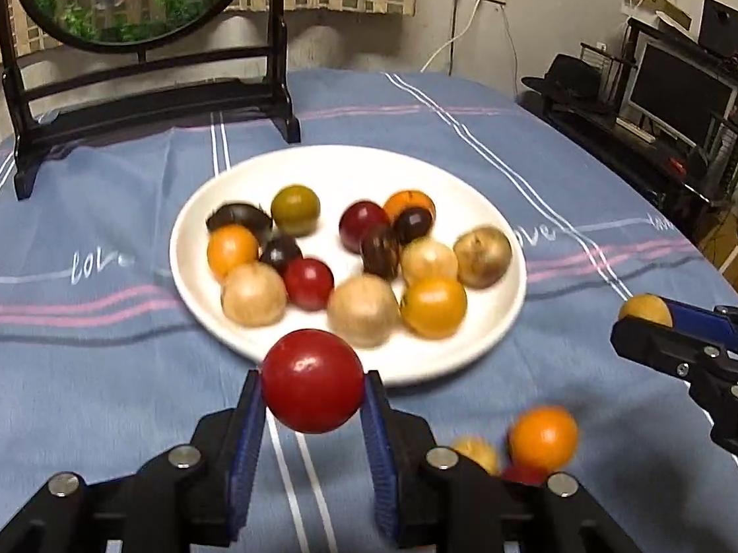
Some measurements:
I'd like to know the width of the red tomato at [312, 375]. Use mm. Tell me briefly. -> Best guess: 28 millimeters.
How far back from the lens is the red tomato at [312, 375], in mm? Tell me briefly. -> It's roughly 106 millimeters from the lens.
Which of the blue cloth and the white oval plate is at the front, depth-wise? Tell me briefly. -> The blue cloth, I think.
